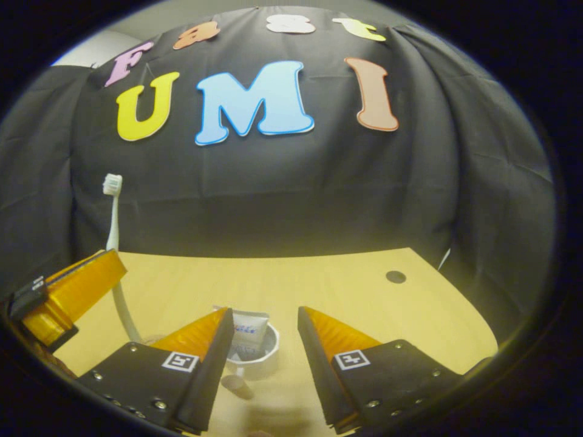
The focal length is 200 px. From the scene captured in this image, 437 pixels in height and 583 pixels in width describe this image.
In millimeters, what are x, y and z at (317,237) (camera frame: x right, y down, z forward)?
(79, 63, 588)

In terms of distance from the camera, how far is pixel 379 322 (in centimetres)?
27.9

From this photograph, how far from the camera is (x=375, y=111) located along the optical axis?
0.482m

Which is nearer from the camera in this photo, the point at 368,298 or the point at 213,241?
the point at 368,298

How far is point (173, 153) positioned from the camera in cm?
51.7

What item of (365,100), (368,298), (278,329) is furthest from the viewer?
(365,100)

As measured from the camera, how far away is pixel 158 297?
31.6cm

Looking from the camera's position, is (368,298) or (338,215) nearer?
(368,298)

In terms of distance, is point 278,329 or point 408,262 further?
point 408,262

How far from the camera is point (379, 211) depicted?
22.53 inches

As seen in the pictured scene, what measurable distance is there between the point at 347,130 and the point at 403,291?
49.7 centimetres

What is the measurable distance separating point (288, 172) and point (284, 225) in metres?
0.175

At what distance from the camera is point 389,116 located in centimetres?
48.4

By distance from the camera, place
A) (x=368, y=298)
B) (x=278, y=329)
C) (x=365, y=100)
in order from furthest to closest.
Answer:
(x=365, y=100) → (x=368, y=298) → (x=278, y=329)

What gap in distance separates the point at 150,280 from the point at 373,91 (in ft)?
2.935

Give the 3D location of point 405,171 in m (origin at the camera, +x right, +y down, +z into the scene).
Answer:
(0.373, -0.171, 0.537)

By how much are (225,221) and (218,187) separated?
0.119m

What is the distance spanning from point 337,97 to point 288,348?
2.270ft

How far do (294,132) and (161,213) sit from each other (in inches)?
20.83

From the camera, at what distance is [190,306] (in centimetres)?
31.0

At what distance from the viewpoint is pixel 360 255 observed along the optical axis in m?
0.535

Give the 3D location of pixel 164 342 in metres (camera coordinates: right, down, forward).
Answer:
(-0.068, 0.079, 0.070)

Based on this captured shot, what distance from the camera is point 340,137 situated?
0.508 meters
